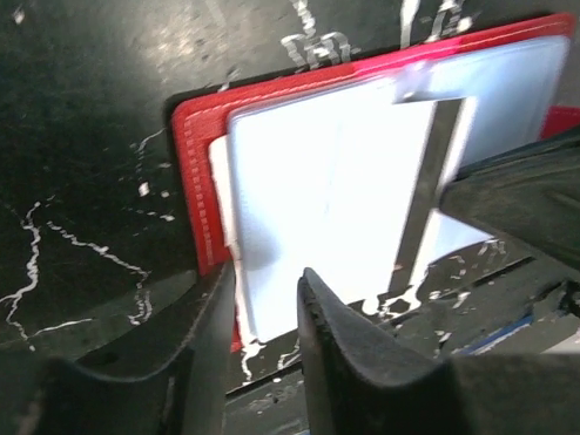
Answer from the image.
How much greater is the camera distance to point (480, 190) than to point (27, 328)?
Depth-wise, point (480, 190) exceeds point (27, 328) by 3.1 centimeters.

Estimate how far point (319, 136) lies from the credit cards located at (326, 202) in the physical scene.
In the real scene, the credit cards located at (326, 202) and point (319, 136) are separated by 2.5 centimeters, point to point.

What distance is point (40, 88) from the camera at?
Seen from the camera, point (40, 88) lies at a depth of 10.4 centimeters.

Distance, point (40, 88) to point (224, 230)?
Going straight from point (40, 88) to point (224, 230) covers 6.7 centimeters.

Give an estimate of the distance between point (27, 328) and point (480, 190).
The real-world distance between point (27, 328) and point (480, 190) is approximately 15.7 centimeters.

